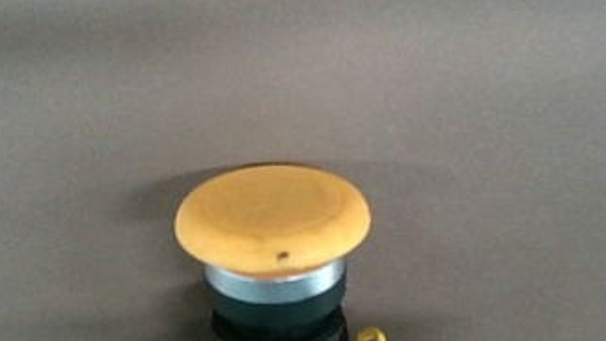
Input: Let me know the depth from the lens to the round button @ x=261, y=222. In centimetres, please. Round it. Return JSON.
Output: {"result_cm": 13}
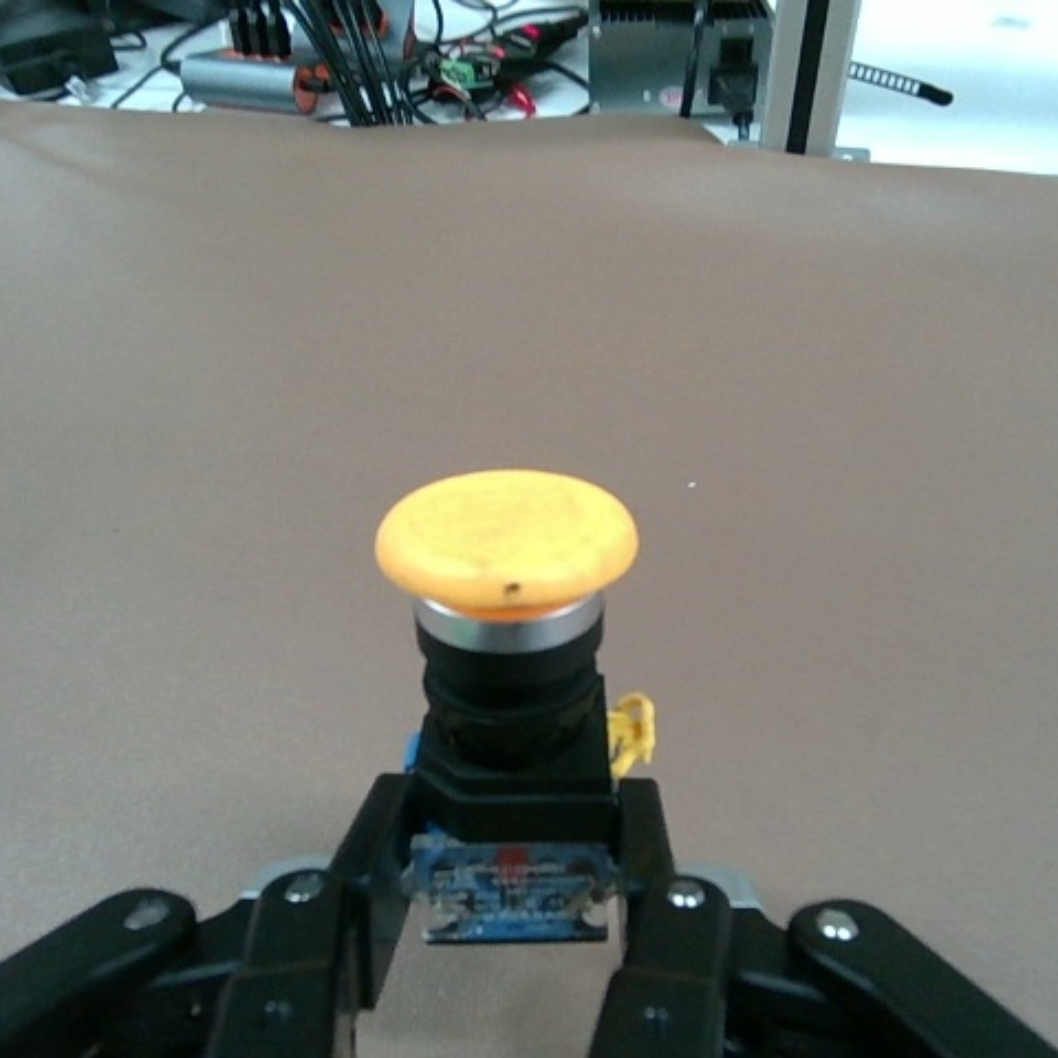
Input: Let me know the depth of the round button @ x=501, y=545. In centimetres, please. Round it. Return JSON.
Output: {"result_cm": 12}
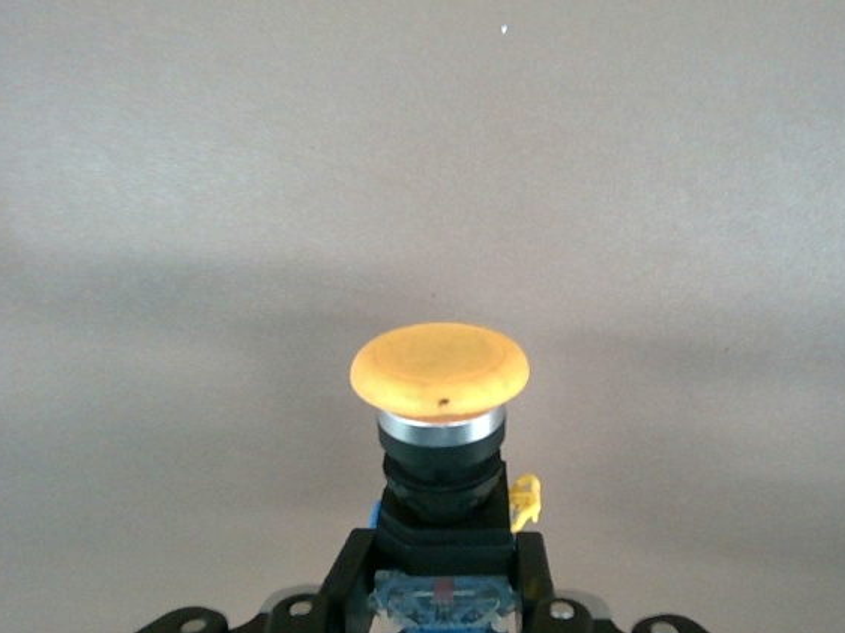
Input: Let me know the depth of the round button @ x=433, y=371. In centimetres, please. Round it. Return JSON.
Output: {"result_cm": 12}
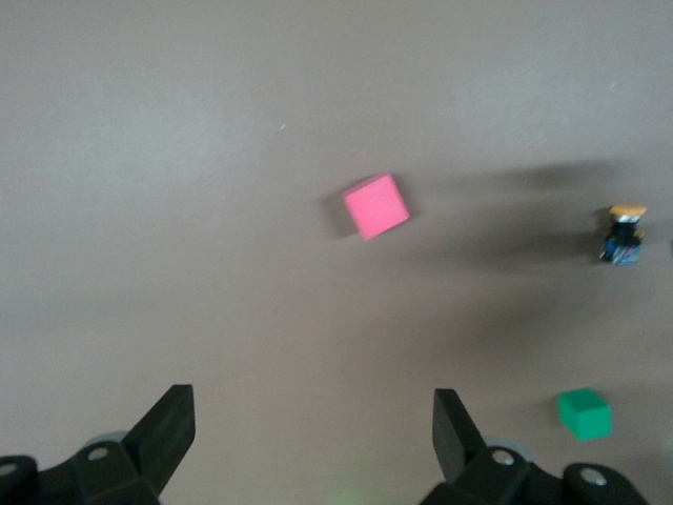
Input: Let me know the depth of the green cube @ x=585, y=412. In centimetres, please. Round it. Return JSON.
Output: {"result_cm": 59}
